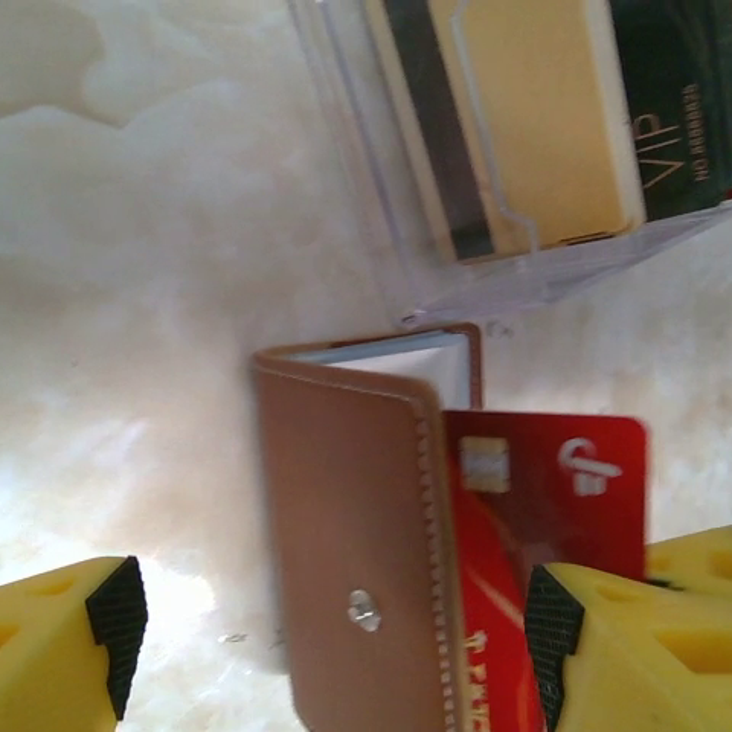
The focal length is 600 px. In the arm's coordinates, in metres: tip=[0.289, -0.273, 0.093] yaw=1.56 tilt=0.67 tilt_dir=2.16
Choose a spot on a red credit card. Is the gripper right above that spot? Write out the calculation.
Red credit card: at (563, 488)
Spot straight below the gripper: (175, 474)
Error right in the image ≈ 0.041 m
Error up in the image ≈ 0.012 m, ignoring height (the point only appears below the landing spot because of the viewpoint)
Image right, in the arm's axes = (cos(yaw), sin(yaw)) = (cos(1.56), sin(1.56)) = (0.011, 1.000)
Image up, in the arm's axes = (-sin(yaw), cos(yaw)) = (-1.000, 0.011)
Move = error right × image right + error up × image up = 0.041 × (0.011, 1.000) + 0.012 × (-1.000, 0.011) = (-0.012, 0.041) m
Goal = tip + move = (0.289, -0.273) + (-0.012, 0.041) = (0.277, -0.232) m
Distance to move = √((-0.012)² + 0.041²) = 0.043 m
Lined up (within 0.02 m)? 0.043 ≥ 0.02, so no
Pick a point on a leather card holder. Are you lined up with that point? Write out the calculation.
Leather card holder: at (342, 519)
Spot straight below the gripper: (175, 474)
Error right in the image ≈ 0.024 m
Error up in the image ≈ -0.004 m
Image right, in the arm's axes = (cos(yaw), sin(yaw)) = (cos(1.56), sin(1.56)) = (0.011, 1.000)
Image up, in the arm's axes = (-sin(yaw), cos(yaw)) = (-1.000, 0.011)
Move = error right × image right + error up × image up = 0.024 × (0.011, 1.000) + (-0.004) × (-1.000, 0.011) = (0.004, 0.024) m
Goal = tip + move = (0.289, -0.273) + (0.004, 0.024) = (0.293, -0.249) m
Distance to move = √(0.004² + 0.024²) = 0.024 m
Lined up (within 0.02 m)? 0.024 ≥ 0.02, so no
